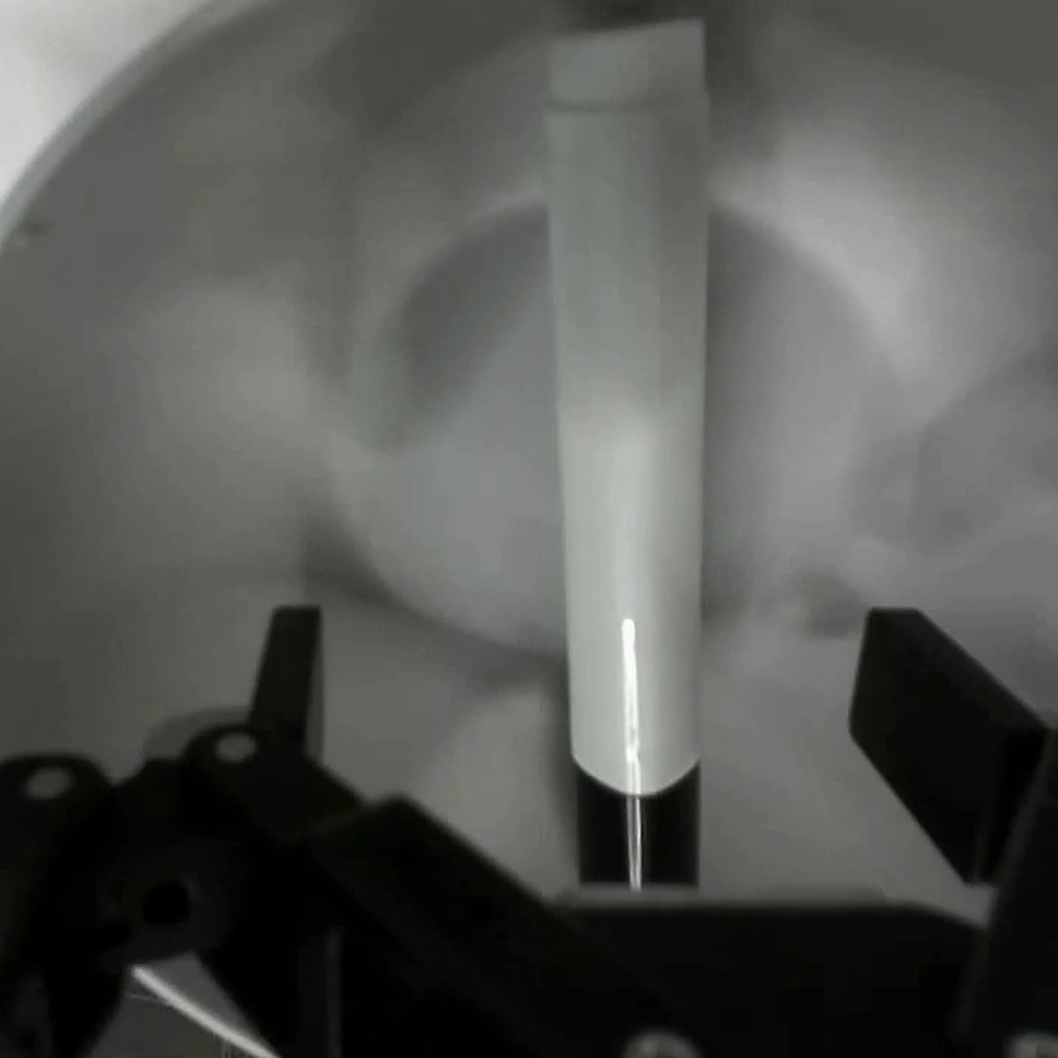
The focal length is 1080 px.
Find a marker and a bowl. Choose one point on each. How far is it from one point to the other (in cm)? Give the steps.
Marker: at (635, 441), depth ≈ 15.2 cm
Bowl: at (128, 441), depth ≈ 14.7 cm
Difference across the image ≈ 7.0 cm
Depth difference = 15.2 − 14.7 = 0.5 cm
Distance = √(difference across the image² + depth difference²) = √(7.0² + 0.5²) = 7.0 cm
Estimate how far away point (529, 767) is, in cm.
20.1
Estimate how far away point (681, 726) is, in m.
0.176
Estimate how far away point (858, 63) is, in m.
0.133
